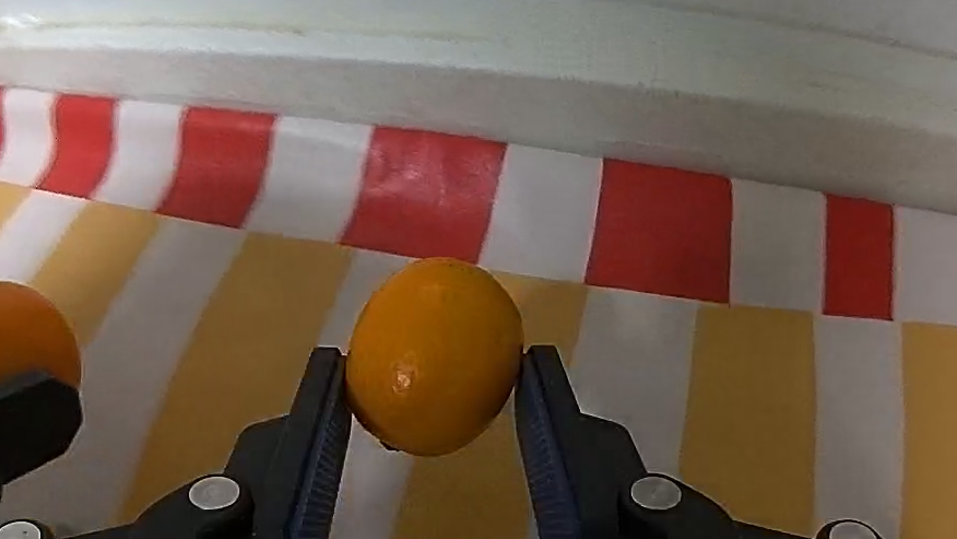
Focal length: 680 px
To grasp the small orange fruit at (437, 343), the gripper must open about 2.9 centimetres.
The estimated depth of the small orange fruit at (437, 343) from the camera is 10.5 centimetres.
